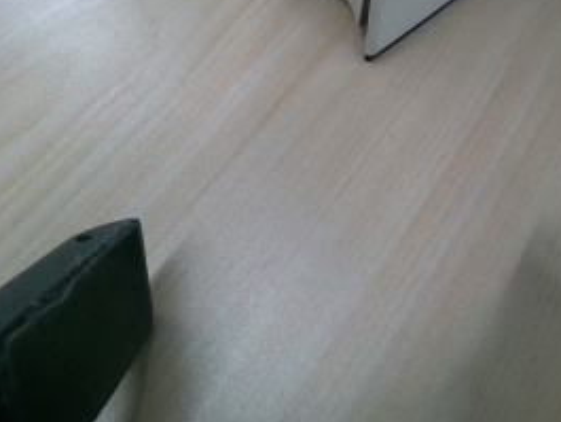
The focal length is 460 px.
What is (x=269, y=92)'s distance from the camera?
0.127 m

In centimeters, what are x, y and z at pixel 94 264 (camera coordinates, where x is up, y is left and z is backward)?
(-0.8, 2.9, -7.5)

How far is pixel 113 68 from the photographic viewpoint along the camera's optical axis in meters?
0.136

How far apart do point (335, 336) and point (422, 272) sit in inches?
0.95

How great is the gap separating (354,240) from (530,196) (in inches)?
1.76

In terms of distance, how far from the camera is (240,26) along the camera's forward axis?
0.139 meters

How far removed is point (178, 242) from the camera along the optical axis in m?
0.111

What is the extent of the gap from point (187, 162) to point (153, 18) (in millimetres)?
54

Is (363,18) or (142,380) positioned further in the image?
(363,18)

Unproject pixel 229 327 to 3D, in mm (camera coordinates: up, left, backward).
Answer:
(-25, 11, -101)

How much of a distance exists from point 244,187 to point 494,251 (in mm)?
61

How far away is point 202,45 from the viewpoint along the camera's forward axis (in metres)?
0.136

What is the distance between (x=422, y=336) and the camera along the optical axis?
96 millimetres

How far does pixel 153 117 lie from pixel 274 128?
0.107ft

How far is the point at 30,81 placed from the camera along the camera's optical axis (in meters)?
0.136

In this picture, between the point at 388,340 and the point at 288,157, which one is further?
the point at 288,157

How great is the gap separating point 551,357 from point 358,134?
6.8 cm

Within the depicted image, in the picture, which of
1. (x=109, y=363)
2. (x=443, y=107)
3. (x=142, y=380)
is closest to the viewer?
(x=109, y=363)

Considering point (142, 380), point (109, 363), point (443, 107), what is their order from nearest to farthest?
point (109, 363) → point (142, 380) → point (443, 107)

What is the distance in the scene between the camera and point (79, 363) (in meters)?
0.070

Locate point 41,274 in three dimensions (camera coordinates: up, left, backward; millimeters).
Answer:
(-9, 35, -71)

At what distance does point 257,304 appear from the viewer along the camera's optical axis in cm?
10.3
